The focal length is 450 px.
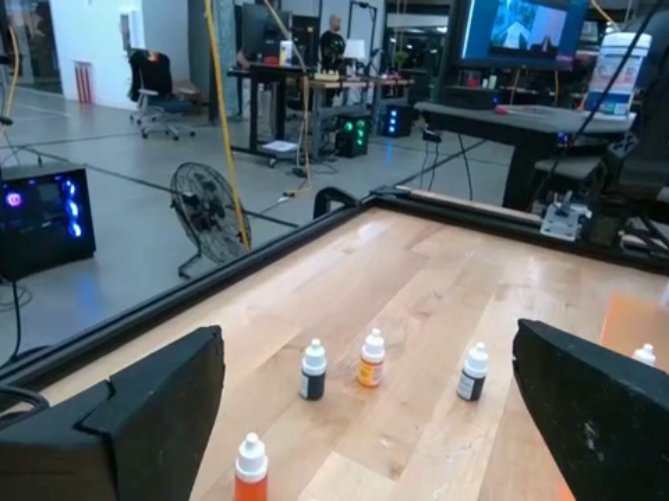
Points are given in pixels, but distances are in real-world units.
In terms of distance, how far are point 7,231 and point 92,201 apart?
3.406 feet

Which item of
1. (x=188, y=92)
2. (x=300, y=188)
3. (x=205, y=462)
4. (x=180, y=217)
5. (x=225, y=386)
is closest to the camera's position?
(x=205, y=462)

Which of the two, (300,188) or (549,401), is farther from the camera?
(300,188)

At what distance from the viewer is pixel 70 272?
2021mm

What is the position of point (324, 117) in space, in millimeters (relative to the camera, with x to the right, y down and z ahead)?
(-88, -1095, 3724)

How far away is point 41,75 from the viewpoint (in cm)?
500.7

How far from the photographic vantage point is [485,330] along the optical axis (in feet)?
1.540

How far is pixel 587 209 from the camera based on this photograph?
73.0 cm

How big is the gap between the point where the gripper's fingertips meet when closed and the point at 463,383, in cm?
28.8

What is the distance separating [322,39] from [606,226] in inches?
132.68

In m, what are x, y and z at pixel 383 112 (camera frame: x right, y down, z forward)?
(0.488, -1.376, 4.502)

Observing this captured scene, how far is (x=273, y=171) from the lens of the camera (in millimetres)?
3690

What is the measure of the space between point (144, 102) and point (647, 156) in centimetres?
487.6

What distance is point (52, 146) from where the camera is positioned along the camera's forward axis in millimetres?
3694

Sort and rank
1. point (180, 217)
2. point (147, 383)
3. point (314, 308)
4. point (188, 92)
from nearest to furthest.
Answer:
point (147, 383) < point (314, 308) < point (180, 217) < point (188, 92)

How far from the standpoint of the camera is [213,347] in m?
0.094

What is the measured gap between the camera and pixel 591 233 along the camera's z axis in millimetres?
681

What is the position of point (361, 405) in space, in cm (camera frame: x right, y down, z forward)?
(2.1, 12.2, 35.3)

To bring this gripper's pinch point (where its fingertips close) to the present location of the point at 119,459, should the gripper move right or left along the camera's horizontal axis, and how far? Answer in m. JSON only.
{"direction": "left", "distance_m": 0.037}

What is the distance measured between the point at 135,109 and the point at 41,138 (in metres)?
1.339

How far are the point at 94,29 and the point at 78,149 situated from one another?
6.249 ft

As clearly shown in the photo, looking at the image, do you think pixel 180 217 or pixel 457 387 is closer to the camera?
pixel 457 387

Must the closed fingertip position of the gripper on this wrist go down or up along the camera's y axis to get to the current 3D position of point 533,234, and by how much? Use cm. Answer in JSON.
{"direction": "up", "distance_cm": 4.5}

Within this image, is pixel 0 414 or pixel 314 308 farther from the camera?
pixel 314 308

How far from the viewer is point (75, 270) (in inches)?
80.23

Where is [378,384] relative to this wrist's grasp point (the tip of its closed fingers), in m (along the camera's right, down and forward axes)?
(0.029, 0.092, 0.267)

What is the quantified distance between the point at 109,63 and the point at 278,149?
2.693 meters
